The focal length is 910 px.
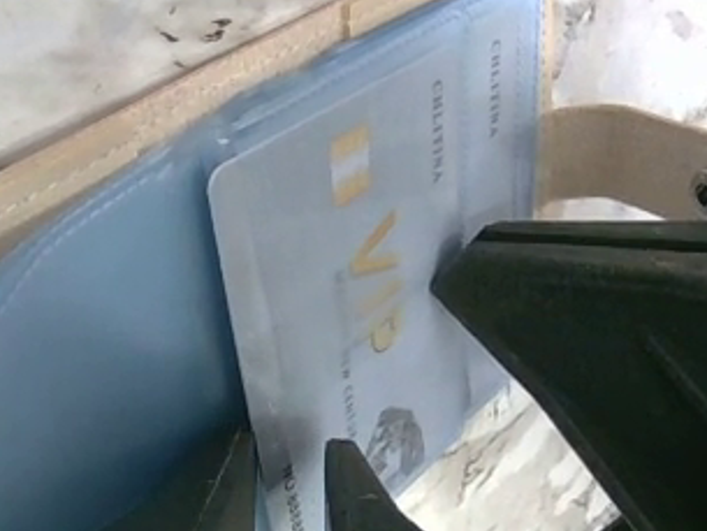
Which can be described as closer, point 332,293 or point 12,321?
point 12,321

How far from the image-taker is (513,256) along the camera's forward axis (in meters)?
0.156

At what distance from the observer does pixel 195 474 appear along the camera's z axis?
0.392 ft

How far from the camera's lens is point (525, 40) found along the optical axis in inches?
6.74

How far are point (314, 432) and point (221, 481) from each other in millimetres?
40

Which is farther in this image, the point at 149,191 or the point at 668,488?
the point at 668,488

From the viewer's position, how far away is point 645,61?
232mm

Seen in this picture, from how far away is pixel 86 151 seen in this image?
11.0 cm

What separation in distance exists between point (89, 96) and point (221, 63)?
20mm

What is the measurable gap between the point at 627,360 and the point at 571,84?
0.261 feet

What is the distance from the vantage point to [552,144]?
194mm

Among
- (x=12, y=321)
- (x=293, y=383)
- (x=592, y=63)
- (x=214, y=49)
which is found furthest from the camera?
(x=592, y=63)

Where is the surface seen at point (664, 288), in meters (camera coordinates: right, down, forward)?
(0.048, 0.004, 0.141)

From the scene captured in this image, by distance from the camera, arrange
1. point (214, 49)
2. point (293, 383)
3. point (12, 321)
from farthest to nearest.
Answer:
point (293, 383) > point (214, 49) > point (12, 321)

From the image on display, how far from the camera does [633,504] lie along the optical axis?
14.9 cm

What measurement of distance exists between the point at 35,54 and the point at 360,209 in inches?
2.29

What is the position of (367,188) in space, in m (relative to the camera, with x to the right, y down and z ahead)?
(0.002, -0.012, 0.145)

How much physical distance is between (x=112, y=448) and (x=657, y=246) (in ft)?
0.311

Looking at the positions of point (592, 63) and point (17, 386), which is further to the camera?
point (592, 63)

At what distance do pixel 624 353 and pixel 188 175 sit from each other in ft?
0.250

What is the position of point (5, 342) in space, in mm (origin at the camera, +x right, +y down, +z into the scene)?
(-39, 9, 100)

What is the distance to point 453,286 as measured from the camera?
0.537 feet

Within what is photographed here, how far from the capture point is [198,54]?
0.122 metres
